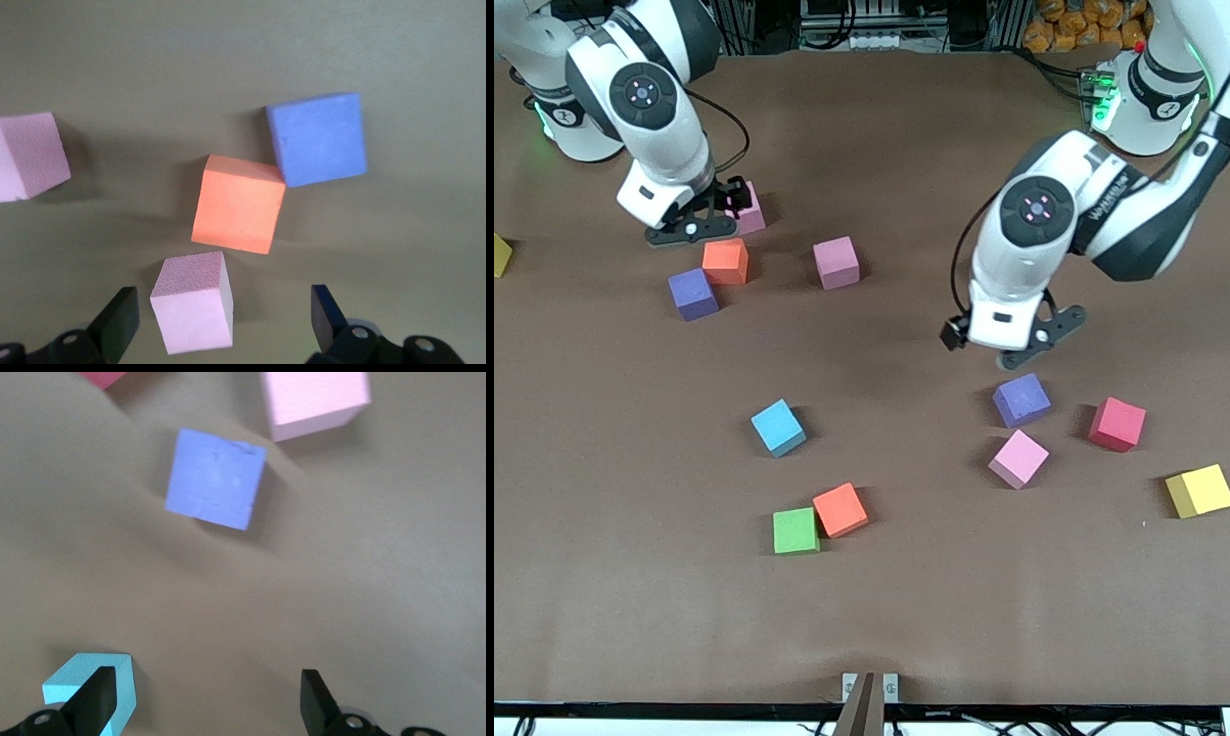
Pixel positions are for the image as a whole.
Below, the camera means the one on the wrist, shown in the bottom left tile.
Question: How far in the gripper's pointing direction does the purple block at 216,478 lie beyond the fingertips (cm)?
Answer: 7.0 cm.

